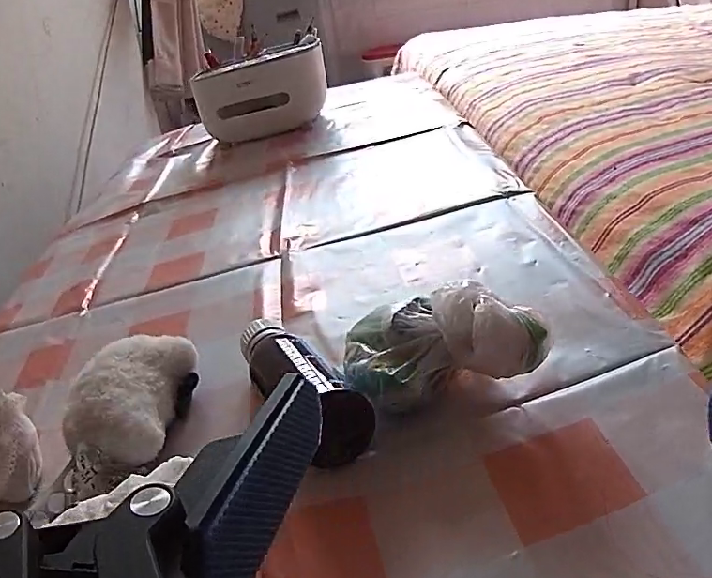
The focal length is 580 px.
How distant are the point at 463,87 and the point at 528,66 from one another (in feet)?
0.394

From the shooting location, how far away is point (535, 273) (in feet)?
1.242

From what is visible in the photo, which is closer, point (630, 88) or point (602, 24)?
point (630, 88)

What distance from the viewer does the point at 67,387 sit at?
0.400 metres

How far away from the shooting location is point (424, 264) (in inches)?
16.88

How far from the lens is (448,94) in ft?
3.247

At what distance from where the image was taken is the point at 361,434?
273 mm

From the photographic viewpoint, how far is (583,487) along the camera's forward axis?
22.6cm

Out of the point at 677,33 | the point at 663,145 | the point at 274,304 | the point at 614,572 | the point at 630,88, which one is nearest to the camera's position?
the point at 614,572

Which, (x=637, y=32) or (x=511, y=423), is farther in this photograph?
(x=637, y=32)

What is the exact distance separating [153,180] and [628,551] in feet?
2.581

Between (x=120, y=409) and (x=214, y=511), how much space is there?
0.231m

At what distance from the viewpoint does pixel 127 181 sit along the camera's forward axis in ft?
2.786

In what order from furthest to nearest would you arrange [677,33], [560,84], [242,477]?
[677,33]
[560,84]
[242,477]

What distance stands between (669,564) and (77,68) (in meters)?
1.395

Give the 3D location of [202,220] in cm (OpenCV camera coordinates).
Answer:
(-17.2, -7.0, 62.3)

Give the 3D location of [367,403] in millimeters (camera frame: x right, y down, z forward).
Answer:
(4, 54, 271)

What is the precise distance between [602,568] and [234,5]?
2.171 meters

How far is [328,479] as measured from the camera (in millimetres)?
272

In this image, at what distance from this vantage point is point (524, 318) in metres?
0.253

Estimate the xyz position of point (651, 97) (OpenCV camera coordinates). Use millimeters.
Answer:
(370, -246, 638)

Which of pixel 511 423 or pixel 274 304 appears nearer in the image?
pixel 511 423
